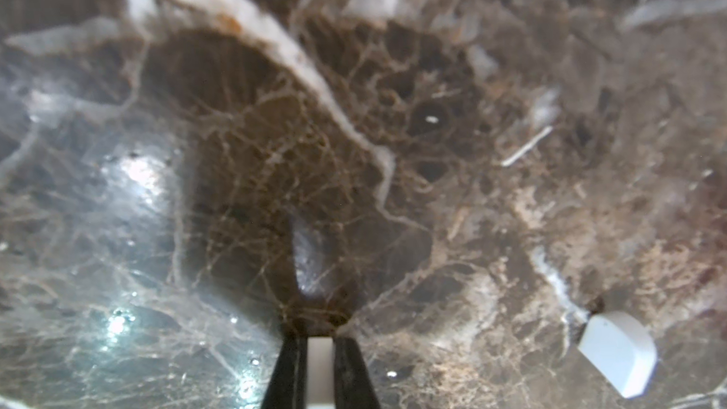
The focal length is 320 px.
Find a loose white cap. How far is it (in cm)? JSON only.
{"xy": [617, 353], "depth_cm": 10.1}
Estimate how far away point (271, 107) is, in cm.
6.2
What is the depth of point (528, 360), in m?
0.117
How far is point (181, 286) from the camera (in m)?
0.079
